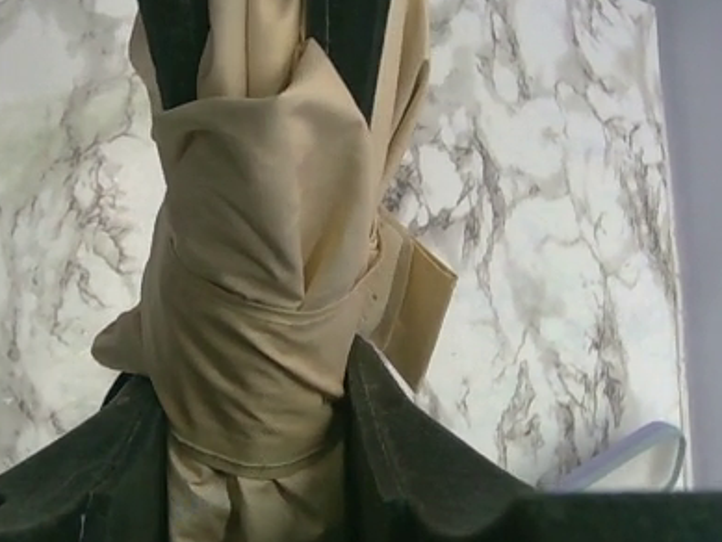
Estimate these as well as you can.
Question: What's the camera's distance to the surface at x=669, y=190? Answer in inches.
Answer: Estimated at 28.0 inches.

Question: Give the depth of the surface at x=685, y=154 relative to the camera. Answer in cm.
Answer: I'd estimate 71.7 centimeters.

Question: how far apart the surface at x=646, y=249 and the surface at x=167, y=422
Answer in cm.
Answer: My estimate is 63.9 centimeters.

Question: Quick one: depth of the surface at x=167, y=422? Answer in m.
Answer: Its depth is about 0.106 meters.

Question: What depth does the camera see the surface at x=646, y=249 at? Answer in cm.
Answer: Estimated at 67.6 centimeters.

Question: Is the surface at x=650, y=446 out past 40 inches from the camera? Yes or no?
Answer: No

